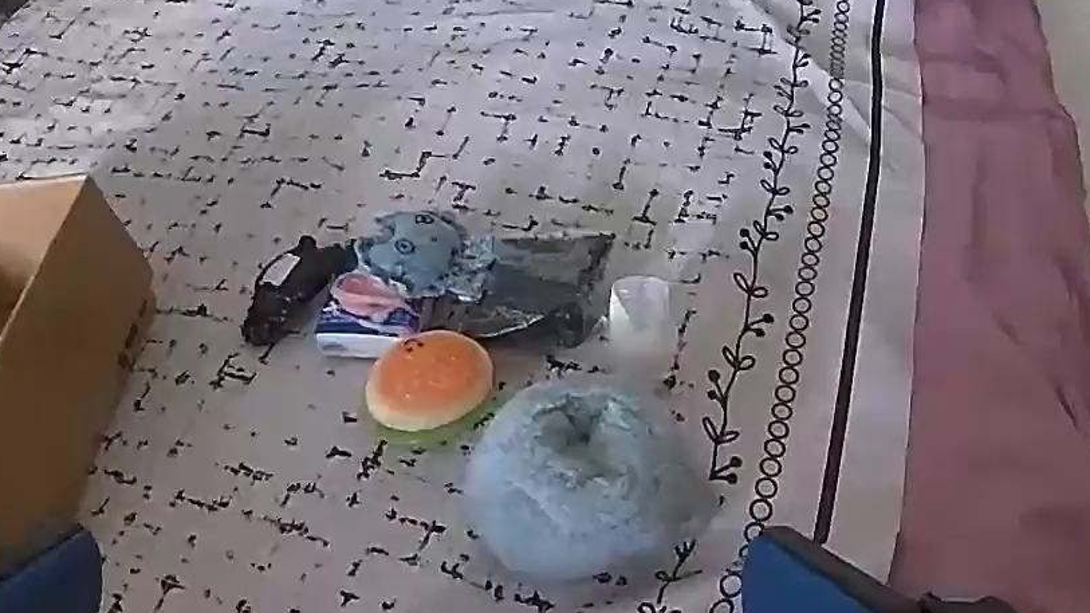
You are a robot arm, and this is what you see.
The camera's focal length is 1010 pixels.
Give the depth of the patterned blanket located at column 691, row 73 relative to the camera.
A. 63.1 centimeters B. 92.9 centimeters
A
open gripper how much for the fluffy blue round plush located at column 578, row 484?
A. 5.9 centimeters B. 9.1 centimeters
B
